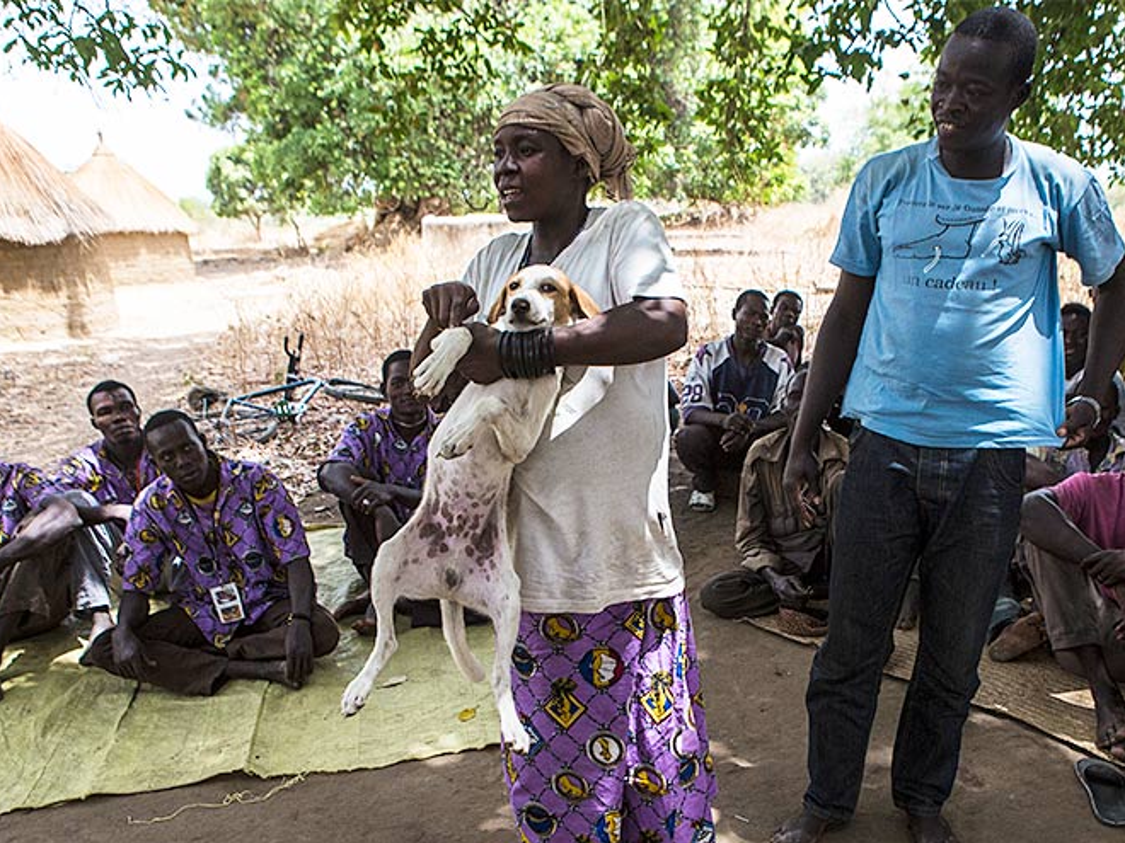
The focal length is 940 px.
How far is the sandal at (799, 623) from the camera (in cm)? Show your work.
Opposite edges: (777, 619), (828, 629)
Real size ≈ 22.1 cm
Size in the image = √((828 − 777)² + (629 − 619)²) = 52 px
Depth = focal length × real size ÷ size in the image = 940 × 22.1 ÷ 52 = 399.5 cm
